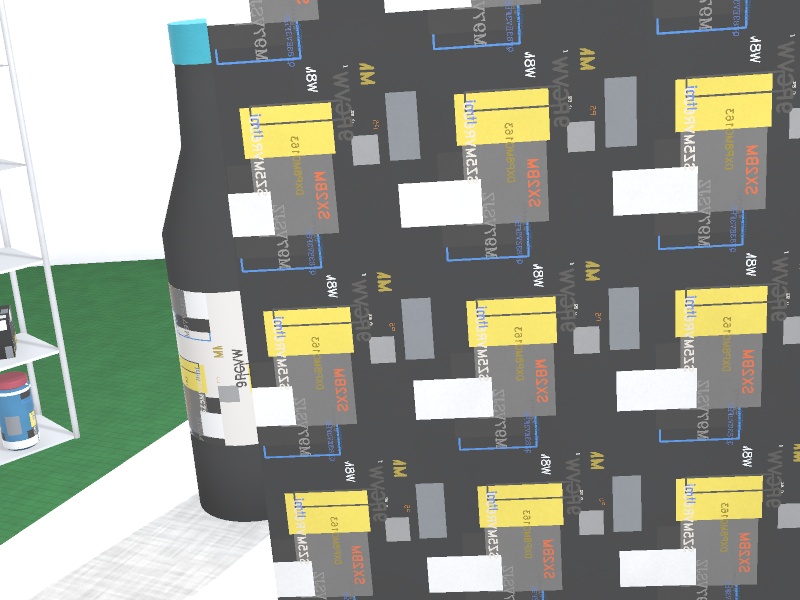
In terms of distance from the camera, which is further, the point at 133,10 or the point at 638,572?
the point at 133,10

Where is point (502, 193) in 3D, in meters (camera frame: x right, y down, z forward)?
(0.030, -0.032, 0.346)

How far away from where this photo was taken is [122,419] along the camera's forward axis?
2513 mm

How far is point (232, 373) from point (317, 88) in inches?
8.66

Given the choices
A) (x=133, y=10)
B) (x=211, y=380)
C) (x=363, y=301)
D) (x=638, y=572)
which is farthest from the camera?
(x=133, y=10)

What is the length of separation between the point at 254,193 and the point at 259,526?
244mm

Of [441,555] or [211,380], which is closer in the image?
[441,555]

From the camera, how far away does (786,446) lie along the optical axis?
0.366m

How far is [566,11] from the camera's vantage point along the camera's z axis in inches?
12.94

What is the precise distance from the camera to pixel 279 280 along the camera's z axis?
359 millimetres

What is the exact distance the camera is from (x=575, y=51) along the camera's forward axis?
33.2 cm

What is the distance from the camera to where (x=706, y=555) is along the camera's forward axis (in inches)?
14.95

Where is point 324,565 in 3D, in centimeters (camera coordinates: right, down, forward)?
(-2.5, 8.9, 39.0)

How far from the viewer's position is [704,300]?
353mm

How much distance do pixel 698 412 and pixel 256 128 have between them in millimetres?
162

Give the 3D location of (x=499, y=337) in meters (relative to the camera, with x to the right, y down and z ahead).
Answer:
(0.031, 0.012, 0.361)

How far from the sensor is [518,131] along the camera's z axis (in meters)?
0.340

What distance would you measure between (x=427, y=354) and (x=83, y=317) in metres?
2.991

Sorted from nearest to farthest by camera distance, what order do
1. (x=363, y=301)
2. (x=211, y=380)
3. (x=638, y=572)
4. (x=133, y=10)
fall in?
(x=363, y=301)
(x=638, y=572)
(x=211, y=380)
(x=133, y=10)

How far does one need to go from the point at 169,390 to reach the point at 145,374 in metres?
0.138

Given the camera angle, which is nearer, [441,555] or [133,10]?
[441,555]

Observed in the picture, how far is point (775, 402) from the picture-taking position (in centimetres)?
36.2

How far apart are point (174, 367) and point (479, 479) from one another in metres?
2.484
